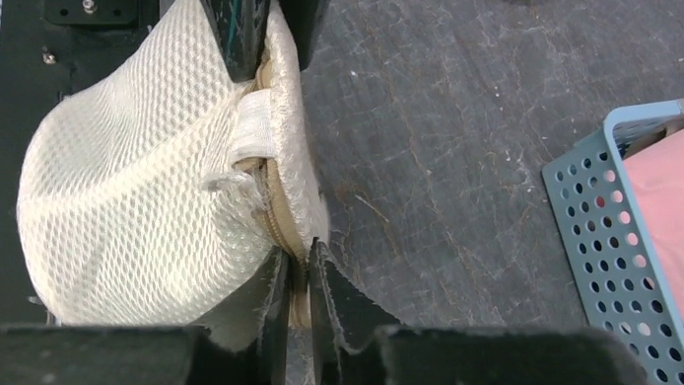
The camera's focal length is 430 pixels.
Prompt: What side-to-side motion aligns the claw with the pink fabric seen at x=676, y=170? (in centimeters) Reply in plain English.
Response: I need to move sideways to line up with the pink fabric seen at x=676, y=170, and the move is 26.6 cm right.

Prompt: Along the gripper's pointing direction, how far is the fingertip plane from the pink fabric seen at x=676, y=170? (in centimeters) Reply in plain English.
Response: The approach depth from the fingertips to the pink fabric seen at x=676, y=170 is about 12.6 cm.

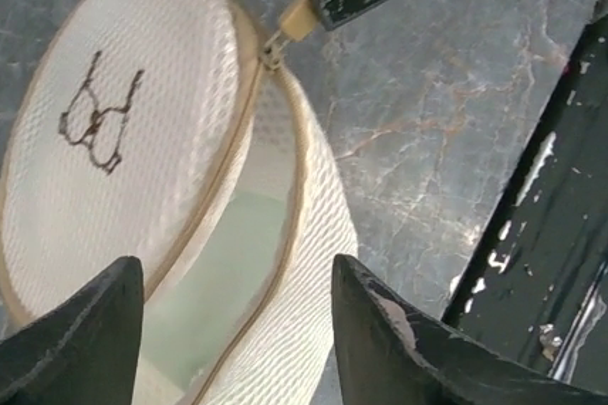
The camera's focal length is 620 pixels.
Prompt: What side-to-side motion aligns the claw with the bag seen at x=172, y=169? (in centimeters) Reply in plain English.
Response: I need to move sideways to line up with the bag seen at x=172, y=169, and the move is 1.9 cm left.

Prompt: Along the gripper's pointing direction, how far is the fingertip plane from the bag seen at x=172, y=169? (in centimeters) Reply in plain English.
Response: The approach depth from the fingertips to the bag seen at x=172, y=169 is about 4.5 cm.

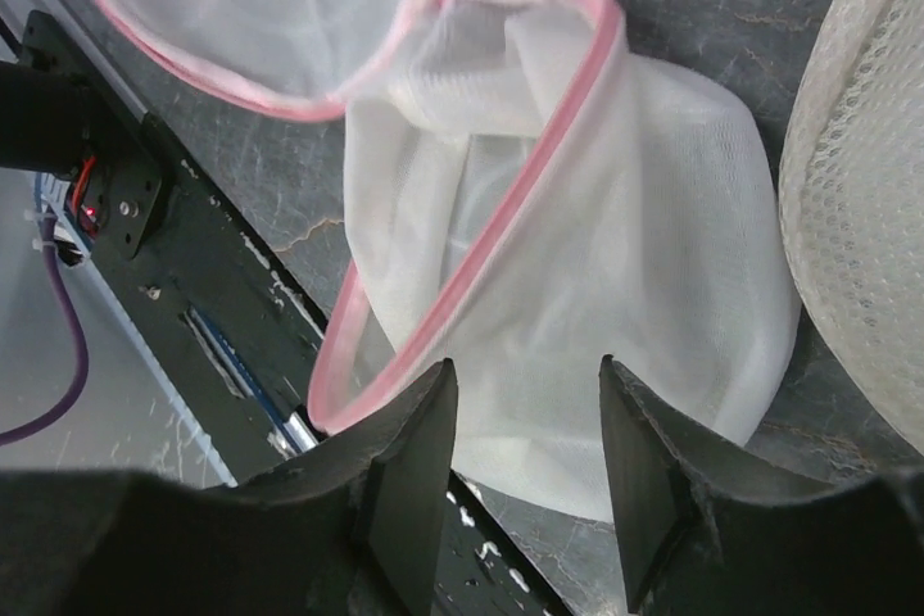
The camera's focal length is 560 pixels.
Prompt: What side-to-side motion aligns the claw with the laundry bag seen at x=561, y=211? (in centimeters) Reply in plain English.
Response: I need to move sideways to line up with the laundry bag seen at x=561, y=211, and the move is 1.0 cm right.

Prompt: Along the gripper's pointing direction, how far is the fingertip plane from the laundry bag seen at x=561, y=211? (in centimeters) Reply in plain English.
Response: The approach depth from the fingertips to the laundry bag seen at x=561, y=211 is about 5.5 cm.

